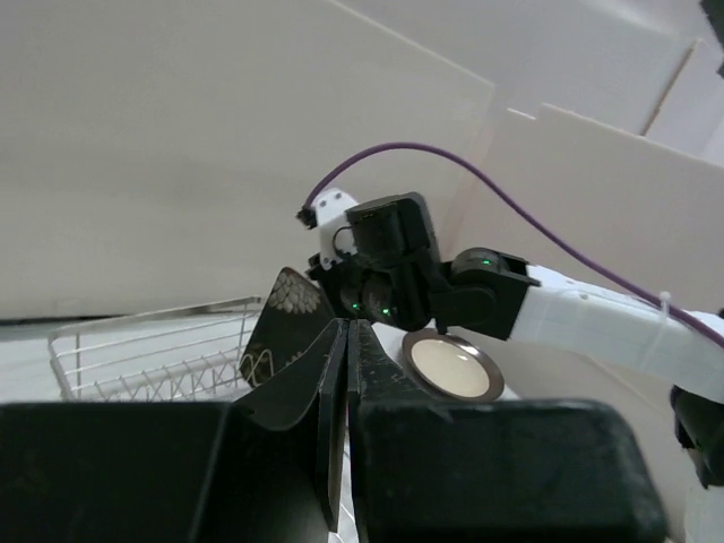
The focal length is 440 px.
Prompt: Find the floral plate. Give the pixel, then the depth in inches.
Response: (278, 329), 25.0 inches

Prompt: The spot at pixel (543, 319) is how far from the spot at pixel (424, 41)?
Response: ~26.0 inches

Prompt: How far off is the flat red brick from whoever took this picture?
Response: not found

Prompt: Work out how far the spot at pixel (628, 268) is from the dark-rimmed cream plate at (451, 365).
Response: ~15.1 inches

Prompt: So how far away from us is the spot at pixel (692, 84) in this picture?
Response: ~58.3 inches

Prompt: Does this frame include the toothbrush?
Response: no

